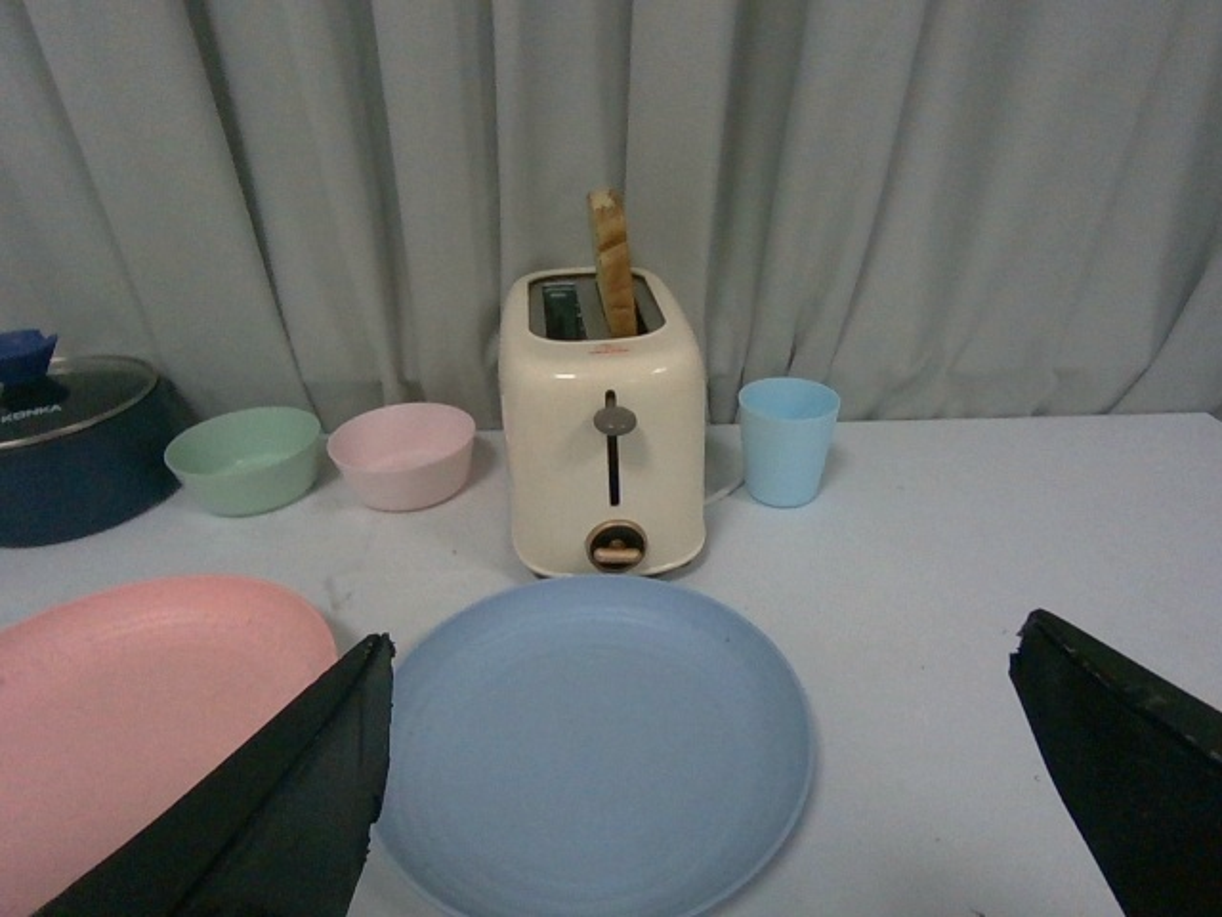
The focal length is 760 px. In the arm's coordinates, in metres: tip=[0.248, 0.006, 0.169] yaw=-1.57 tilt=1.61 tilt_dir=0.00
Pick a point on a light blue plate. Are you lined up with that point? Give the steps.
Light blue plate: pixel (604, 744)
Spot straight below the gripper: below the picture
Error right in the picture ≈ -0.019 m
Error up in the picture ≈ 0.214 m
Picture right, in the arm's axes = (cos(yaw), sin(yaw)) = (cos(-1.57), sin(-1.57)) = (0.001, -1.000)
Picture up, in the arm's axes = (-sin(yaw), cos(yaw)) = (1.000, 0.001)
Move = error right × picture right + error up × picture up = -0.019 × (0.001, -1.000) + 0.214 × (1.000, 0.001) = (0.214, 0.019) m
New position = tip + move = (0.248, 0.006) + (0.214, 0.019) = (0.462, 0.025) m
Length of the move = √(0.214² + 0.019²) = 0.215 m
Lined up (within 0.02 m)? 0.215 ≥ 0.02, so no
